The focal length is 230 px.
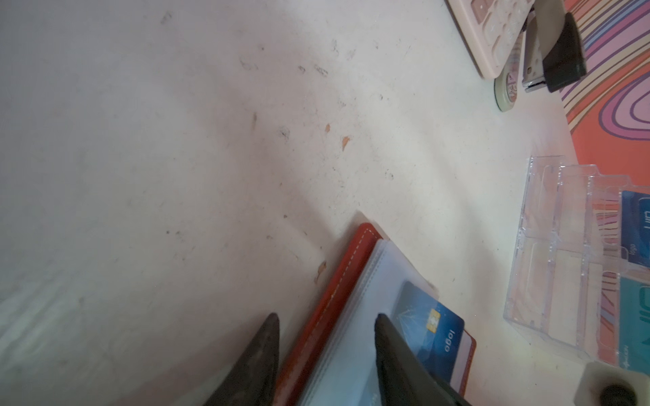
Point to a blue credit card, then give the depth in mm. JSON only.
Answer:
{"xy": [432, 330], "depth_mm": 131}

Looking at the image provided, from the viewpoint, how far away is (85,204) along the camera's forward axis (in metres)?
0.067

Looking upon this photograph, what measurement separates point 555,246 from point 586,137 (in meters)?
0.380

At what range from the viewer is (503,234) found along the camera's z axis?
0.795 feet

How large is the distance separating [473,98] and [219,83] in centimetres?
21.7

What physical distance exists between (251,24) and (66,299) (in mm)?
109

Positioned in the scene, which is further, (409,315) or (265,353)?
(409,315)

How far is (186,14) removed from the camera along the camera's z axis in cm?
8.2

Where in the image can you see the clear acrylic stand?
(549, 246)

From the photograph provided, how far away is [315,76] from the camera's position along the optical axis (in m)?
0.112

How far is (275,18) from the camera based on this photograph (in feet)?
0.332

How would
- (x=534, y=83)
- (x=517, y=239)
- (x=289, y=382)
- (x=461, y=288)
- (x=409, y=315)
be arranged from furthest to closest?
1. (x=517, y=239)
2. (x=534, y=83)
3. (x=461, y=288)
4. (x=409, y=315)
5. (x=289, y=382)

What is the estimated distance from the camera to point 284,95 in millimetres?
103

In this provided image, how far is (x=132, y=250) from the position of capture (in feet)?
0.239

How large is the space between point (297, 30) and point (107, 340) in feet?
0.434

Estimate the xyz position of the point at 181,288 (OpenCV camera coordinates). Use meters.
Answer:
(-0.051, 0.029, 0.080)

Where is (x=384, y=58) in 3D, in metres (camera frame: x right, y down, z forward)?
(0.036, -0.082, 0.141)

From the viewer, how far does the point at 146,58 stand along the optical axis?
0.247ft

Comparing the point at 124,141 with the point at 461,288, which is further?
the point at 461,288
